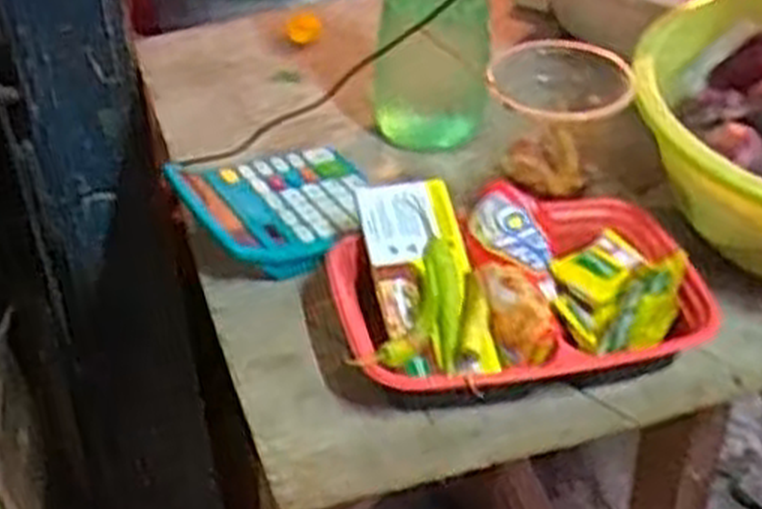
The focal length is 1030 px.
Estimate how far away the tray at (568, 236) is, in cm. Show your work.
Endpoints: (339, 331), (700, 272)
Physical span ≈ 22.7 cm
Span in the image = sqrt((700 - 339)^2 + (331 - 272)^2) = 366 px
Distance = focal length * physical span / span in the image = 1030 * 22.7 / 366 = 63.9 cm
